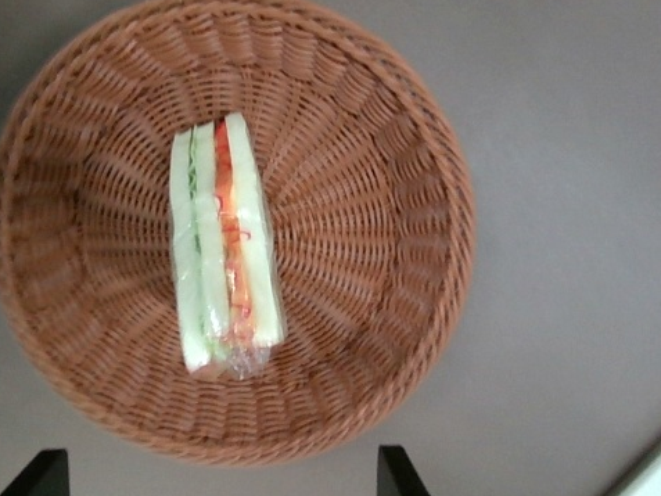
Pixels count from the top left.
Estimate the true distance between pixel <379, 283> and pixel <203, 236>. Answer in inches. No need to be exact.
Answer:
~6 in
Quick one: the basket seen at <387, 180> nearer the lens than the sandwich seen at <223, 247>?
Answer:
nope
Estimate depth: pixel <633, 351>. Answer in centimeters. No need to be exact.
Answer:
41 cm, roughly.
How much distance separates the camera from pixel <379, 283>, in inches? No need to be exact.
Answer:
About 15 in.
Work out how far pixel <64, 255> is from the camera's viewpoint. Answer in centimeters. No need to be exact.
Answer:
It's 34 cm away.
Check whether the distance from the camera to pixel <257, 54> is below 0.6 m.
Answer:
yep
